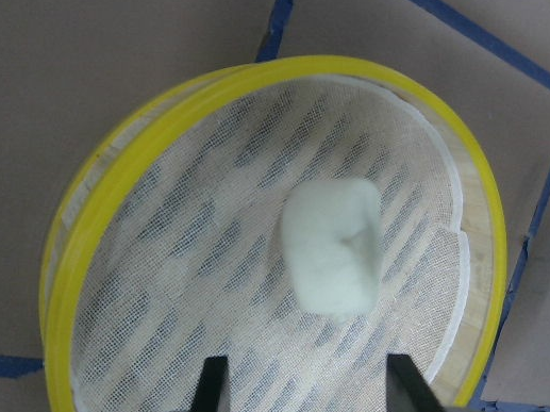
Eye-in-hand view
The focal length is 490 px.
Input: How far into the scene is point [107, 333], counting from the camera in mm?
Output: 211 mm
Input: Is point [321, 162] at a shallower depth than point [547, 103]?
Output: Yes
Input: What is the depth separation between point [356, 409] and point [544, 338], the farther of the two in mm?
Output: 113 mm
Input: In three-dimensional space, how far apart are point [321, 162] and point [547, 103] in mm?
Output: 201 mm
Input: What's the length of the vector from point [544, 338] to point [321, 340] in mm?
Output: 227 mm
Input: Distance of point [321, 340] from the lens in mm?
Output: 266 mm
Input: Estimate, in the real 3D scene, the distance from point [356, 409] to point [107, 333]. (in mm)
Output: 148 mm
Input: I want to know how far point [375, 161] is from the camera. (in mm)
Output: 248 mm
